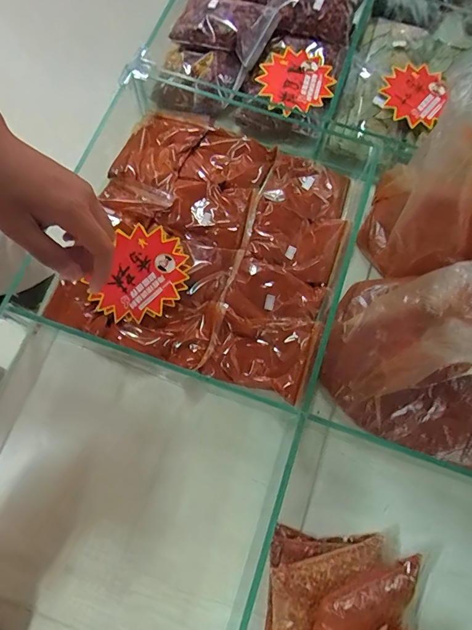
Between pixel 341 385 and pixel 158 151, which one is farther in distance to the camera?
pixel 158 151

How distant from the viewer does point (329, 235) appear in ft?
1.936

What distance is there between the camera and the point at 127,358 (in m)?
0.549

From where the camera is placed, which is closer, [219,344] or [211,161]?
[219,344]

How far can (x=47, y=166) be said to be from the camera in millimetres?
330

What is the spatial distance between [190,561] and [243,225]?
1.497ft

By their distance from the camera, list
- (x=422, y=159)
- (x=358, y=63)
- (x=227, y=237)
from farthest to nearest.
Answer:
(x=358, y=63), (x=227, y=237), (x=422, y=159)

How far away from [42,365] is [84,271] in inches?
9.87

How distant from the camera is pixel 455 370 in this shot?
485mm

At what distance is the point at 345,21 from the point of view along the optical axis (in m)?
0.683

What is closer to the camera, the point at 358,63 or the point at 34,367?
the point at 34,367

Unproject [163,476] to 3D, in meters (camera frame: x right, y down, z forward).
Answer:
(-0.095, 0.212, 0.514)

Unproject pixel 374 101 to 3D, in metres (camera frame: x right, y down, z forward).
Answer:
(0.223, -0.344, 0.632)

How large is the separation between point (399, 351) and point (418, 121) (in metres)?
0.393

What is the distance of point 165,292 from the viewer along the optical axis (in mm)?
538

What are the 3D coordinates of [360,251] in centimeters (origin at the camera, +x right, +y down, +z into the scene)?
(19.0, -9.8, 60.2)

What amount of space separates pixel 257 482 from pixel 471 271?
0.356 meters

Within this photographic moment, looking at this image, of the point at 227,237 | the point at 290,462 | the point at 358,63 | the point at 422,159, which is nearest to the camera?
the point at 422,159

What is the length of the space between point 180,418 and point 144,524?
137mm

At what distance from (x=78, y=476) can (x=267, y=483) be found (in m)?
0.244

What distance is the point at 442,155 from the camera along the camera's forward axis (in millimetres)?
442

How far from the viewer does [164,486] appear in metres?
0.512

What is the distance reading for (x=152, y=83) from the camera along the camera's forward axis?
2.119 ft
